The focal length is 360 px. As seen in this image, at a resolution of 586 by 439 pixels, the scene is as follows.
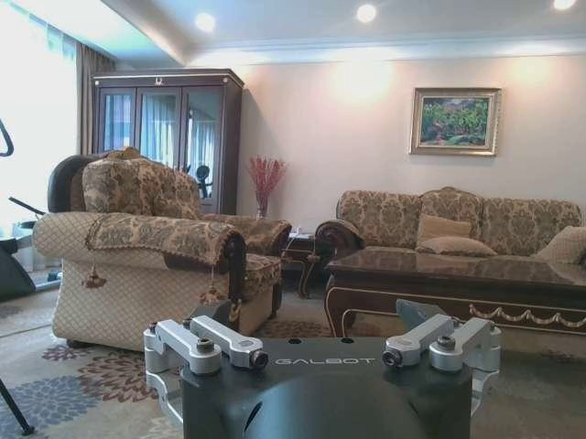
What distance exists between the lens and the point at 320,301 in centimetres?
276.3

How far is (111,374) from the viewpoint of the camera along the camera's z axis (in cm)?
150.5

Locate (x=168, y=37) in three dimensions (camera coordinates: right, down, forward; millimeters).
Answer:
(-1288, -1916, 3655)

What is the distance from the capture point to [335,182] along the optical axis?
145.62 inches

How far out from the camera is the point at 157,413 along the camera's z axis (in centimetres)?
124.3

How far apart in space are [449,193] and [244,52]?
2571 millimetres

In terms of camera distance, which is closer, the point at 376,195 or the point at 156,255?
the point at 156,255

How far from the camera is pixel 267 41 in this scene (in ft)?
12.383

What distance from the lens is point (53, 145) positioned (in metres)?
3.530

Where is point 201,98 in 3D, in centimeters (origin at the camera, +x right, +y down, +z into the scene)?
(-91.1, -124.7, 355.0)

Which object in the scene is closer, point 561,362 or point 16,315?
point 561,362

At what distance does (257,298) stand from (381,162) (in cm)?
218.7

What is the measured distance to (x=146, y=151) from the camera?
367.0 cm

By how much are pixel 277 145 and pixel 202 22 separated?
1.383 meters

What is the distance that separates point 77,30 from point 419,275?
3.821 m

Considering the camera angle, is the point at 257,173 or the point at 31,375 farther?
the point at 257,173

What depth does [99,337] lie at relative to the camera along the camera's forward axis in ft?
5.457

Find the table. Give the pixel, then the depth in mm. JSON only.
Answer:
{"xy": [459, 274], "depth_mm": 1506}
